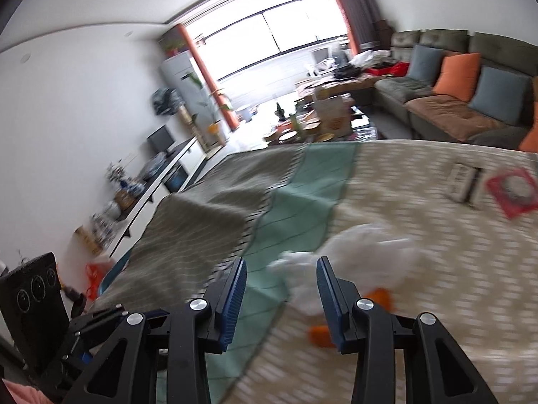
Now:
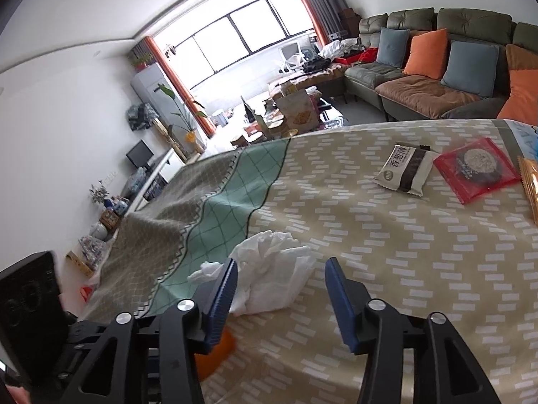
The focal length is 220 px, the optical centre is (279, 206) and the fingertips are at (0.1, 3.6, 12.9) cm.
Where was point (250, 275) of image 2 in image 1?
[344, 265]
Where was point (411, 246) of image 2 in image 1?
[475, 247]
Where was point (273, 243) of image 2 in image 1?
[370, 235]
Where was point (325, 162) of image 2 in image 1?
[397, 170]
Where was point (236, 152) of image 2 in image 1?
[296, 147]
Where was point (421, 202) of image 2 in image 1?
[481, 213]
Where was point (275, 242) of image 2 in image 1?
[372, 234]
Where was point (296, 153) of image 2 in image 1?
[367, 157]
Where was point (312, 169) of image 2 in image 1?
[385, 174]
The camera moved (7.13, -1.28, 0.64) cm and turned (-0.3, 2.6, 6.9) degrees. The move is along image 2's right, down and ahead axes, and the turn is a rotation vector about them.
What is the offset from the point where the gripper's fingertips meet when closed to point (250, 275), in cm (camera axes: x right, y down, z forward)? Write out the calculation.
Match in image 1: (344, 265)
Lens distortion: small
Without the rotation = (344, 265) rotated by (0.3, -2.6, -6.9) degrees = (340, 255)
Disparity in x = 340 - 250 = 90 px
Pixels from centre = 340 - 279 = 61 px
Depth = (focal length × move right - pixels from centre × move ahead) / disparity = (220 × 7.13 - 61 × 0.64) / 90 = (1568.6 - 39.04) / 90 = 1529.56 / 90 = 17.0 cm
Right of the camera ≈ -2.3 cm
Down from the camera ≈ 5.5 cm
Offset = (right, down, depth) - fingertips = (-2.3, 5.5, 17.0) - (0.1, 3.6, 12.9) = (-2.4, 1.9, 4.1) cm
Between the fingers? no
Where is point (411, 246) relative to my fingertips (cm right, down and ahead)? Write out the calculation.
Match in image 1: (475, 247)
Lens distortion: too large to triangulate
Estimated depth ≈ 12.6 cm
Right of the camera ≈ 8.8 cm
Down from the camera ≈ 2.6 cm
Offset = (right, down, depth) - fingertips = (8.8, 2.6, 12.6) - (0.1, 3.6, 12.9) = (8.7, -1.0, -0.3) cm
Between the fingers? no
